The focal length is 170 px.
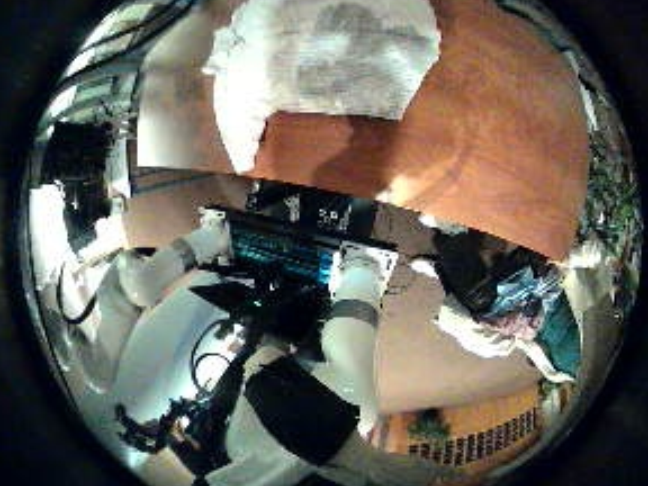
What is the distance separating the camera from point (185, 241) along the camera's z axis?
0.38m

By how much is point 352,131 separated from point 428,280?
119.8 cm

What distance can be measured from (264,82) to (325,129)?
0.465ft

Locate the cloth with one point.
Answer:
(325, 55)

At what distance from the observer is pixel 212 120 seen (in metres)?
0.28

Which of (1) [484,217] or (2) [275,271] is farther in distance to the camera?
(2) [275,271]

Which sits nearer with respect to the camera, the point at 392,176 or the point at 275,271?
the point at 392,176

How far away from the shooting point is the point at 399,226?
3.248 feet

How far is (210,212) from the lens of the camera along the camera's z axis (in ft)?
1.53

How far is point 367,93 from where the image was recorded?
184 mm

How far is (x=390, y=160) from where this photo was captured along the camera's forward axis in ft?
0.78

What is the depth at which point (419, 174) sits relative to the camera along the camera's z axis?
231 mm

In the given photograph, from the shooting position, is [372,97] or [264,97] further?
[264,97]

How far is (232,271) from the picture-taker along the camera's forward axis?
535 millimetres

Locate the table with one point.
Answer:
(516, 156)

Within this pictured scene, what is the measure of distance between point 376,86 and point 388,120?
5.4 centimetres

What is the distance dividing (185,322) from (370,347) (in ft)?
2.70

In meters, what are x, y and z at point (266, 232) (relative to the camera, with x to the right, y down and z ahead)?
(-0.153, -0.026, 0.441)

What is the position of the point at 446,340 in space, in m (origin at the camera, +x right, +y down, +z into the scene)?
(1.197, 0.998, 1.312)
